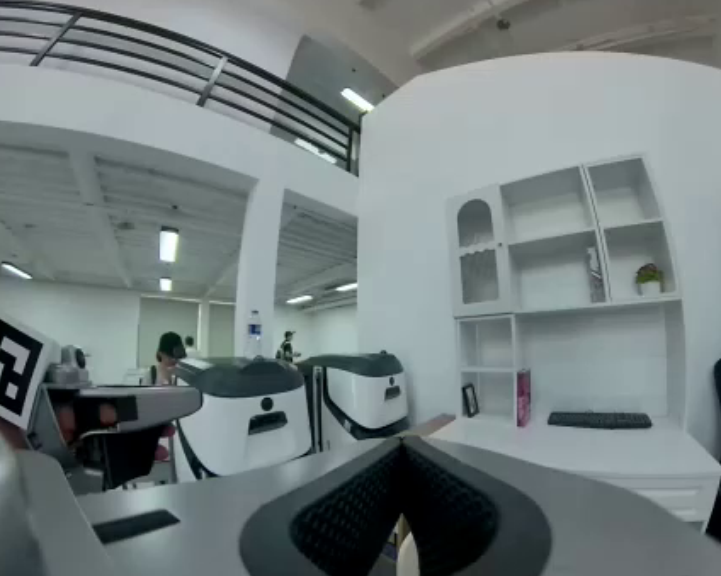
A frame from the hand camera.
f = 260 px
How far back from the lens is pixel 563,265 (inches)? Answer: 39.8 in
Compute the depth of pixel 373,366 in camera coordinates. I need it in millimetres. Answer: 1367 mm
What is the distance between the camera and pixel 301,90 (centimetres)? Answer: 215.4 cm
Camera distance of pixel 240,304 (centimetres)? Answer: 168.5 cm
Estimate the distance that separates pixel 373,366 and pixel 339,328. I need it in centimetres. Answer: 354.9 cm
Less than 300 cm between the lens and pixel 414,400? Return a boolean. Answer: true
